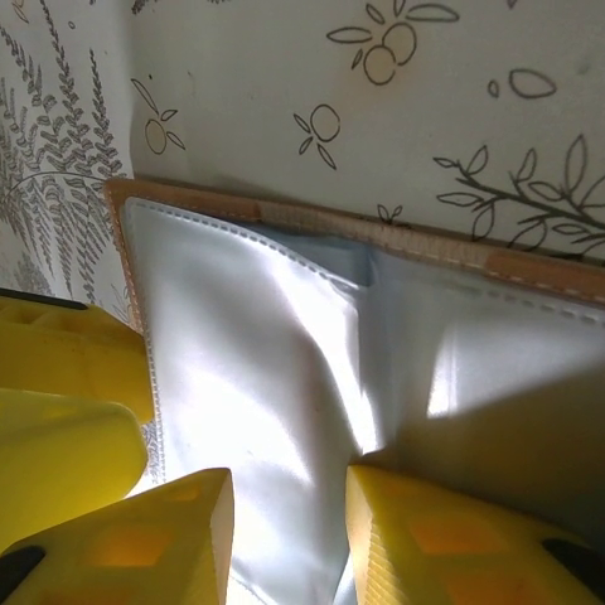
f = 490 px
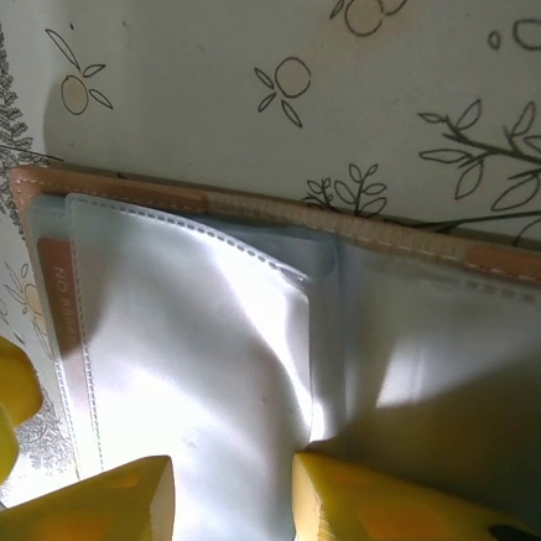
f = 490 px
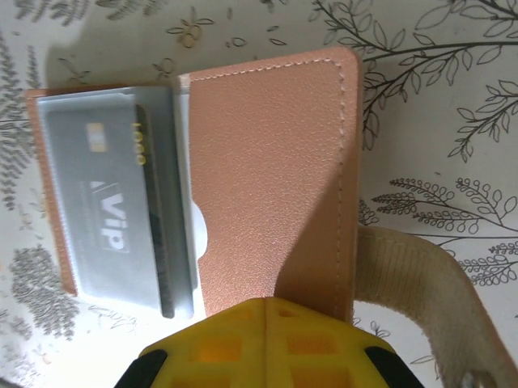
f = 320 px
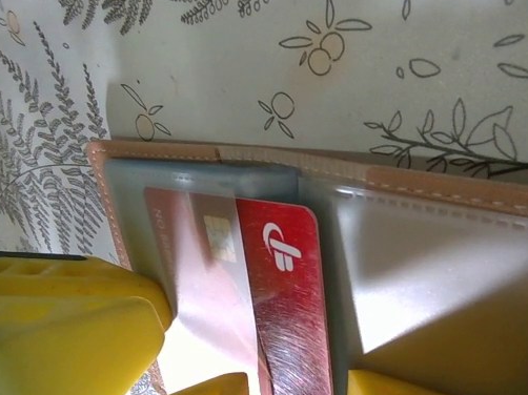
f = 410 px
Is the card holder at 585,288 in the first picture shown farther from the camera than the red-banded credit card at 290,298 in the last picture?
no

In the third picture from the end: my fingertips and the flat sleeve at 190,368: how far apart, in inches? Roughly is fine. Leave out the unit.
1

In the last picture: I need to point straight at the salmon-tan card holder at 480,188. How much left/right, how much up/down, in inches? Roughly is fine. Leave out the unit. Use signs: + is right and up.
[1, 2]

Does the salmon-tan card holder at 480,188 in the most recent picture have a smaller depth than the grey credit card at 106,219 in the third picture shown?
yes

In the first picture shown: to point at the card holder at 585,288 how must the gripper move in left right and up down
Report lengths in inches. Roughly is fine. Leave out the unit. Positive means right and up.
[1, 2]

